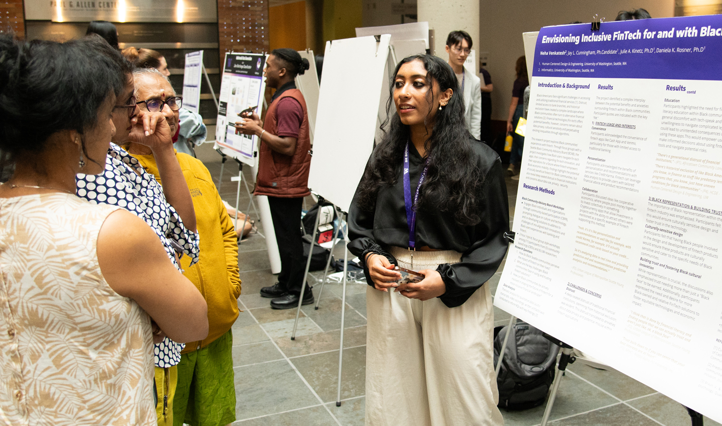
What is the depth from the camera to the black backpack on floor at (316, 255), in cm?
503.5
